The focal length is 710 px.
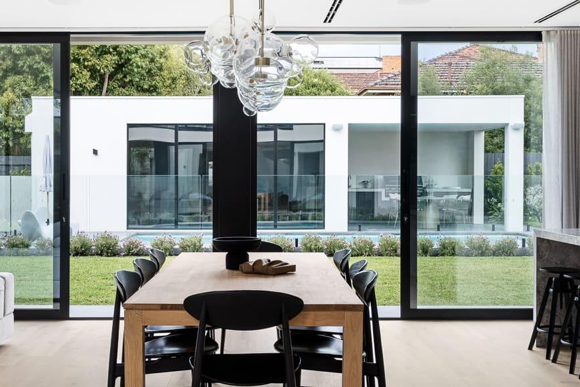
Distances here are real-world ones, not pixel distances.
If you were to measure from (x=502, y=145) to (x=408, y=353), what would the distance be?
2306 millimetres

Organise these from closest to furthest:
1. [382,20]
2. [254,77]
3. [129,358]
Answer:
[129,358]
[254,77]
[382,20]

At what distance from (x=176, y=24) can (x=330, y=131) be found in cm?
182

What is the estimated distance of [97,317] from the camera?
6.38m

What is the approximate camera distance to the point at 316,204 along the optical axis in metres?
6.73

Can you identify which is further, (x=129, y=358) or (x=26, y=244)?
(x=26, y=244)

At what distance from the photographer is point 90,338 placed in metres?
5.61

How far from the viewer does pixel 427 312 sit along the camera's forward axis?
652 centimetres

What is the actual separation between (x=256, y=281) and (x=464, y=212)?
3313 mm

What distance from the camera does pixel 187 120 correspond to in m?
6.70

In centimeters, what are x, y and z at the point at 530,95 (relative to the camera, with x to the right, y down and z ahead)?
(217, -89, 653)

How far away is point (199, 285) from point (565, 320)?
276cm

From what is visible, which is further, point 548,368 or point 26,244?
point 26,244

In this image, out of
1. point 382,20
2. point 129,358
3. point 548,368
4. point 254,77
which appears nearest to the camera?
point 129,358

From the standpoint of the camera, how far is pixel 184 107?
673cm

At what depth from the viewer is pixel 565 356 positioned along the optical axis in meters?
5.27

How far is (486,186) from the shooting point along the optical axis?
6498 mm

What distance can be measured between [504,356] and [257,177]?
2621 mm

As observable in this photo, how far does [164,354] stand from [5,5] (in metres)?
3.34

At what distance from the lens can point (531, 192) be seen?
6.50m

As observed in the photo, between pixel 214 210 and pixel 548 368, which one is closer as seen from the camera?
pixel 548 368

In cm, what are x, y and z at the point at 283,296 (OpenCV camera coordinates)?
(-3, 42, 290)

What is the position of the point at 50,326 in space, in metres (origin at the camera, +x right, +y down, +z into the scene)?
(-2.08, 1.16, 6.06)
